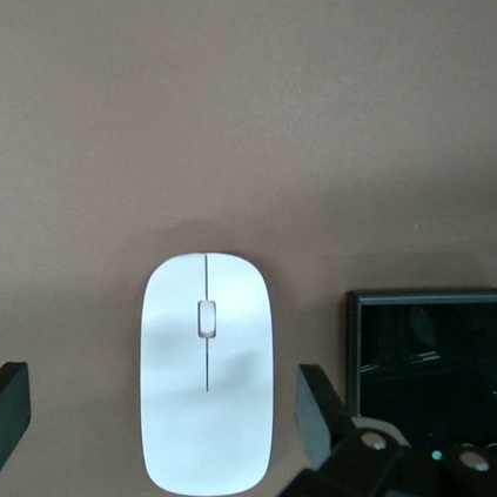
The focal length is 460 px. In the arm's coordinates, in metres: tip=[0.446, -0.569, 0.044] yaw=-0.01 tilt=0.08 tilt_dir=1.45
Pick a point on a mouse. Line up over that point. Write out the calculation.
Mouse: pixel (205, 370)
Spot straight below the gripper: (166, 369)
Offset right in the picture ≈ 0.016 m
Offset up in the picture ≈ -0.001 m
Picture right, in the arm's axes = (cos(yaw), sin(yaw)) = (cos(-0.01), sin(-0.01)) = (1.000, -0.010)
Picture up, in the arm's axes = (-sin(yaw), cos(yaw)) = (0.010, 1.000)
Move = offset right × picture right + offset up × picture up = 0.016 × (1.000, -0.010) + (-0.001) × (0.010, 1.000) = (0.016, -0.001) m
New position = tip + move = (0.446, -0.569) + (0.016, -0.001) = (0.462, -0.570) m
Length of the move = √(0.016² + (-0.001)²) = 0.016 m
Lined up before moving (within 0.02 m)? 0.016 < 0.02, so yes
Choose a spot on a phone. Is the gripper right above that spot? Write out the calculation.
Phone: pixel (432, 365)
Spot straight below the gripper: (166, 369)
Offset right in the picture ≈ 0.117 m
Offset up in the picture ≈ -0.006 m
Picture right, in the arm's axes = (cos(yaw), sin(yaw)) = (cos(-0.01), sin(-0.01)) = (1.000, -0.010)
Picture up, in the arm's axes = (-sin(yaw), cos(yaw)) = (0.010, 1.000)
Move = offset right × picture right + offset up × picture up = 0.117 × (1.000, -0.010) + (-0.006) × (0.010, 1.000) = (0.117, -0.007) m
New position = tip + move = (0.446, -0.569) + (0.117, -0.007) = (0.563, -0.576) m
Length of the move = √(0.117² + (-0.007)²) = 0.117 m
Lined up (within 0.02 m)? 0.117 ≥ 0.02, so no
